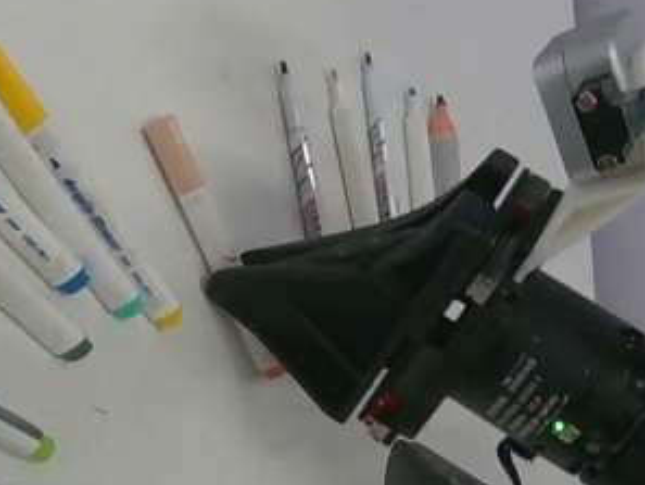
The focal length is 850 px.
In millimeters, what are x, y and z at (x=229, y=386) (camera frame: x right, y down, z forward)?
(-40, 61, 359)

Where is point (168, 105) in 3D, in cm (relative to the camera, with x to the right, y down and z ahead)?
(-6.4, -5.6, 35.6)

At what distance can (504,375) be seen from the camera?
30.2cm

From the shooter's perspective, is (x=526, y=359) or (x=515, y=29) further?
(x=515, y=29)

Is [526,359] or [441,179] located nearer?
[526,359]

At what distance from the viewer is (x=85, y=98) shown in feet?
1.041

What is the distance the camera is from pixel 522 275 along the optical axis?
293 mm

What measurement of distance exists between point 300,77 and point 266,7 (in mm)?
38

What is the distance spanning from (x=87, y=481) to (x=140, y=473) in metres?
0.026

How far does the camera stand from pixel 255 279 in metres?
0.340

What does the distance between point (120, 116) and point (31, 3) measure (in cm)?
5.3

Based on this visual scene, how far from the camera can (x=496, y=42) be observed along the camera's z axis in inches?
26.78

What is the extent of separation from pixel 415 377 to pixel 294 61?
0.197 metres

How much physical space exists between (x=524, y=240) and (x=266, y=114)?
0.164 meters

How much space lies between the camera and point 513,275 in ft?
0.951

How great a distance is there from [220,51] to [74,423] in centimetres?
18.6

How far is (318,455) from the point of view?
1.333ft

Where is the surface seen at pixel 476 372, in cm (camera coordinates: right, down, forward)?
(5.3, 4.6, 30.3)

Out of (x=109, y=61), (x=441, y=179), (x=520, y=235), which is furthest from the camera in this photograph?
(x=441, y=179)

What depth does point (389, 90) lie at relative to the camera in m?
0.525

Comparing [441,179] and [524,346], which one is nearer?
[524,346]

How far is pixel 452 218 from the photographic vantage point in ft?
0.956

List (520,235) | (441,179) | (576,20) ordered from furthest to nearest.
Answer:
(576,20) → (441,179) → (520,235)
